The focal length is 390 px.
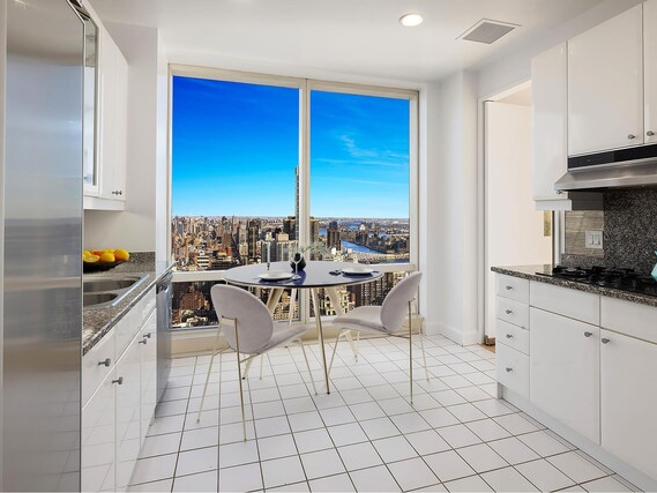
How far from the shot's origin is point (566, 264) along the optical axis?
277 cm

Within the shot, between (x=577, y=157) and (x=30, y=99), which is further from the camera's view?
(x=577, y=157)

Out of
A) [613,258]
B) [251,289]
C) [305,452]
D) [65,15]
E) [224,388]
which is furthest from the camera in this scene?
[251,289]

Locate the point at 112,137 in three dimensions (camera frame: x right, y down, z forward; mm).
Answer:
(-1446, -727, 2651)

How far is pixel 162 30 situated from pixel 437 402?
3358 millimetres

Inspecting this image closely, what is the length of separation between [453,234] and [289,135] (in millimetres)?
1928

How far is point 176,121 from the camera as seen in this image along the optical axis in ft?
11.9

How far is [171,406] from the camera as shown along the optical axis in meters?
2.56

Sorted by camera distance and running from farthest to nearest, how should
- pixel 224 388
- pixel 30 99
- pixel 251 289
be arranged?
pixel 251 289, pixel 224 388, pixel 30 99

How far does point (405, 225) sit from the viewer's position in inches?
169

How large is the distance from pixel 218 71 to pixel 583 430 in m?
3.85

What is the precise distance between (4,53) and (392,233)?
12.6 ft

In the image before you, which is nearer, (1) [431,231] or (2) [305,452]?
(2) [305,452]

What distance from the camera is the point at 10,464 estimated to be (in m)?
0.66

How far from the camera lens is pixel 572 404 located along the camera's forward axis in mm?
2014

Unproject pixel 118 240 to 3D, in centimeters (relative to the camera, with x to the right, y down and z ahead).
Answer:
(-158, -4, 297)

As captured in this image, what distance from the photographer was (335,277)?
2666mm

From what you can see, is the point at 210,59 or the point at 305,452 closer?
the point at 305,452

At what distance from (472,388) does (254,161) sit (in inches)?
108

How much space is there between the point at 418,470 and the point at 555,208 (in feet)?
5.79

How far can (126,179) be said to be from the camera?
300cm

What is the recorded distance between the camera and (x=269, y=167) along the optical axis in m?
3.87

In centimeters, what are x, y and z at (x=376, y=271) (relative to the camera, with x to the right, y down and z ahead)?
(35, 19, 285)
